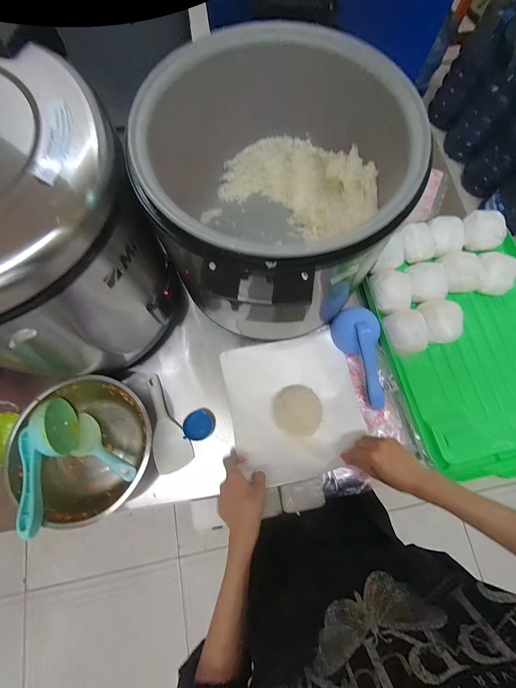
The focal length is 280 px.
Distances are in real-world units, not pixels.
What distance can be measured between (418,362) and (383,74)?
472 millimetres

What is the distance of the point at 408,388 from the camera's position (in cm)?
56.4

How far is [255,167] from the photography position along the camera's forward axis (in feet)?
1.811

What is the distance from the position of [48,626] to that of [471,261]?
1974mm

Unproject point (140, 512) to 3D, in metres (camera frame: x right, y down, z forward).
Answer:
(-0.495, 0.710, 1.195)

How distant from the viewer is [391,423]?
542mm

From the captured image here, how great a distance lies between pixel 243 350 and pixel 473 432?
0.477m

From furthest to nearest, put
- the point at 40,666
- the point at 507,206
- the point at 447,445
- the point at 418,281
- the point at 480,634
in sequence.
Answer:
the point at 507,206 → the point at 40,666 → the point at 418,281 → the point at 447,445 → the point at 480,634

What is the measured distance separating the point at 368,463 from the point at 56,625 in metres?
1.598

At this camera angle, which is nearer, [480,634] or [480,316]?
[480,634]

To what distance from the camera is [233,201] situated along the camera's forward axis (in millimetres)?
575

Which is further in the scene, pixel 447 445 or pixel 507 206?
pixel 507 206

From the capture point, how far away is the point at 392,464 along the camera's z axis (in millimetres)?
417

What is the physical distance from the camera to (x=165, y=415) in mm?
551

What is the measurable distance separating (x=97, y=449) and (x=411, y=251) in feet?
2.376

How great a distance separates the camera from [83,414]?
550mm

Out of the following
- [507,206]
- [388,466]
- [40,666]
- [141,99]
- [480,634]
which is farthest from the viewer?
[507,206]

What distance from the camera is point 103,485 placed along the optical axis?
522 millimetres

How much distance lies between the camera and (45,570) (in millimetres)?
1181

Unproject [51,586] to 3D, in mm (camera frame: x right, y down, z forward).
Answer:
(-871, 1021, 1195)

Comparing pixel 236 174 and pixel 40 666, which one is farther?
pixel 40 666

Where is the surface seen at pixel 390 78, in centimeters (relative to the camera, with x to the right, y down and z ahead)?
(17.1, -34.1, 36.5)

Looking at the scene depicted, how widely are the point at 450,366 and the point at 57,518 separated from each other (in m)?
0.764
